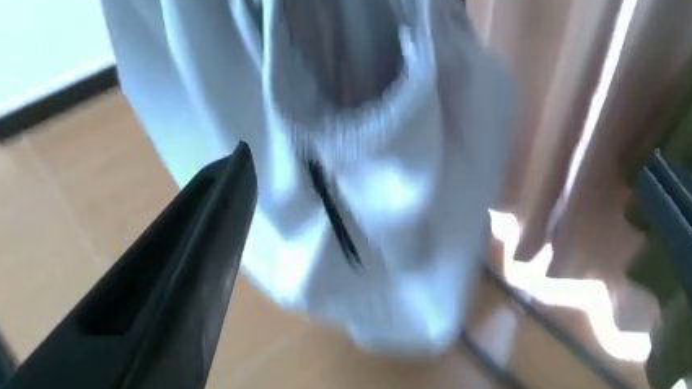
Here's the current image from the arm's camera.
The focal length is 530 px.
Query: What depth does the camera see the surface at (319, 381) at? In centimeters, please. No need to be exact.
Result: about 119 centimeters
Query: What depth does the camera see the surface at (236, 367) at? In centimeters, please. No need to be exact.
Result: about 125 centimeters
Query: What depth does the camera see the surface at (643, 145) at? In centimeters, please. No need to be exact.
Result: about 75 centimeters
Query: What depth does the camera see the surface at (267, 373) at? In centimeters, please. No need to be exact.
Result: about 123 centimeters
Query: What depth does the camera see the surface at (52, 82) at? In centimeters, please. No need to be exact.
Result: about 207 centimeters
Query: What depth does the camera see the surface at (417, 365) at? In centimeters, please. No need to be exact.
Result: about 116 centimeters
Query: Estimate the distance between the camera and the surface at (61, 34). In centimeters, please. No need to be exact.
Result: about 199 centimeters
